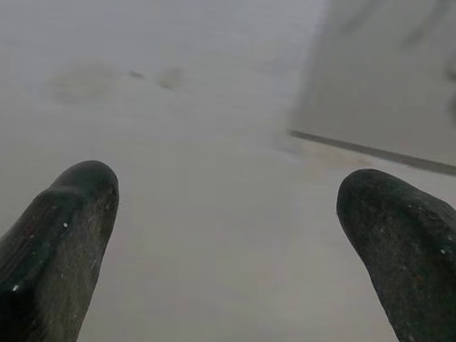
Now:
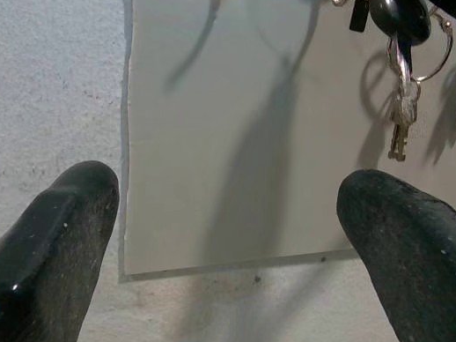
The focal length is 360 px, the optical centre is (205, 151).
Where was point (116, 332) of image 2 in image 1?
[277, 163]
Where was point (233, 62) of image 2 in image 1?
[382, 24]
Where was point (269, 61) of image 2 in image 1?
[404, 27]
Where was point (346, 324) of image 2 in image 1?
hidden
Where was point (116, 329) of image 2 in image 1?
[277, 161]
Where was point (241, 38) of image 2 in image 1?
[390, 12]
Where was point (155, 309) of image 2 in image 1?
[300, 157]
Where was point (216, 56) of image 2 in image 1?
[374, 20]
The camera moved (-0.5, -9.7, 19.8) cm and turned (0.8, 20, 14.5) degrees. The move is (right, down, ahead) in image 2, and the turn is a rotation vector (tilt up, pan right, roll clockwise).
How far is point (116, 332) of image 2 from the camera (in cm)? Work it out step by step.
In image 1: (277, 163)
Lens distortion: small
With the camera's turn undone = (277, 163) rotated by (-0.8, -20, -14.5) degrees = (153, 166)
Disparity in y = 166 - 332 = -166 px
Pixels from centre = 166 - 151 = 15 px
Depth = (focal length × move down - pixels from centre × move ahead) / disparity = (360 × (-9.7) - 15 × 19.8) / (-166) = (-3492 - 297) / (-166) = -3789 / (-166) = 22.8 cm
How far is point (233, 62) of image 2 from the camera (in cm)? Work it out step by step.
In image 1: (382, 24)
Lens distortion: small
With the camera's turn undone = (382, 24) rotated by (-0.8, -20, -14.5) degrees = (212, 18)
Disparity in y = 18 - 62 = -44 px
Pixels from centre = 18 - 151 = -133 px
Depth = (focal length × move down - pixels from centre × move ahead) / disparity = (360 × (-9.7) - (-133) × 19.8) / (-44) = (-3492 - (-2633.4)) / (-44) = -858.6 / (-44) = 19.5 cm
